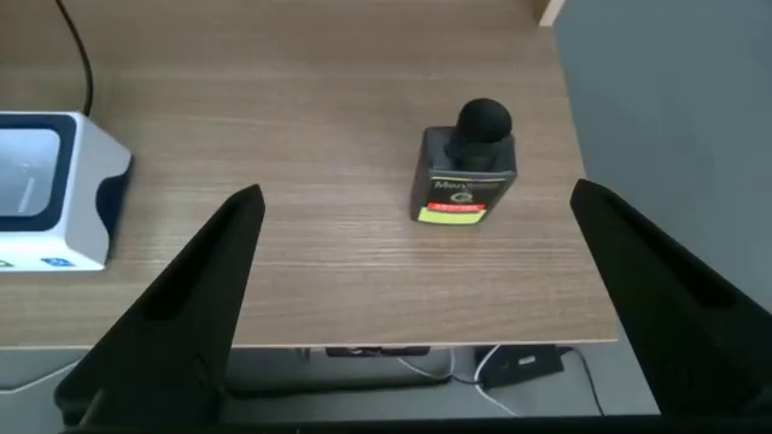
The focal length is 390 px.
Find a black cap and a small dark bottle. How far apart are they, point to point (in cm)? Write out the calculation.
Black cap: at (484, 125), depth ≈ 22.9 cm
Small dark bottle: at (467, 168), depth ≈ 24.8 cm
Offset in the image plane ≈ 2.3 cm
Depth offset = 24.8 − 22.9 = 1.9 cm
Distance = √(offset in the image plane² + depth offset²) = √(2.3² + 1.9²) = 3.0 cm
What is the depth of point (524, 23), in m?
0.447
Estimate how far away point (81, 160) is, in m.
0.295
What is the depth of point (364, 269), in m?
0.336
